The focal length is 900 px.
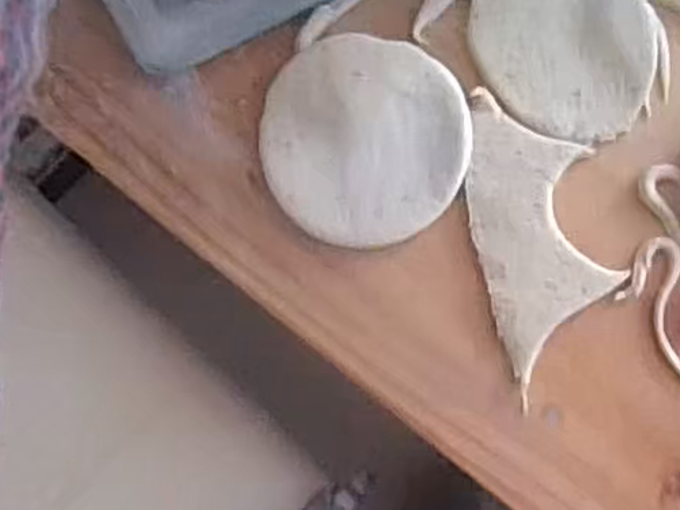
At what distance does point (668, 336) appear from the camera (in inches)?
18.57

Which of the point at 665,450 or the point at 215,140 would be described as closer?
the point at 665,450

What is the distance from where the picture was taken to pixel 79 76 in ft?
1.722

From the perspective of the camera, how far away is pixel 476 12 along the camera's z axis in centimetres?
50.3

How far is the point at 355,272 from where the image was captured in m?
0.494

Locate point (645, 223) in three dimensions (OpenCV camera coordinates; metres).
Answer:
(0.168, -0.018, 0.478)

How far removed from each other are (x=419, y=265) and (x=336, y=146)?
0.257ft

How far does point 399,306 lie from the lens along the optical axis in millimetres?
491

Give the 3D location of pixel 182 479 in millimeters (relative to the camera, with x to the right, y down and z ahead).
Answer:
(-101, 149, 619)

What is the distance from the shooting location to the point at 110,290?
2.093 feet

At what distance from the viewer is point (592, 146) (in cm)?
48.7

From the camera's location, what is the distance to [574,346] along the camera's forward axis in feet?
1.569

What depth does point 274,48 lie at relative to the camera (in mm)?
516

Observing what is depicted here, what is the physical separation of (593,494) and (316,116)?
0.254 metres

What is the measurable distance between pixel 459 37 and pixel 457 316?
154 millimetres

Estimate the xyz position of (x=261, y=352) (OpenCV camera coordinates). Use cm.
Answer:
(-5.2, 6.9, 64.4)

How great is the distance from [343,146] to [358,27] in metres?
0.069

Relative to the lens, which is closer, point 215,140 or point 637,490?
point 637,490

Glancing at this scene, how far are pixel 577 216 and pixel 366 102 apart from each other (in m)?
0.130

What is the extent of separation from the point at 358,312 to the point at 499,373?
0.083m
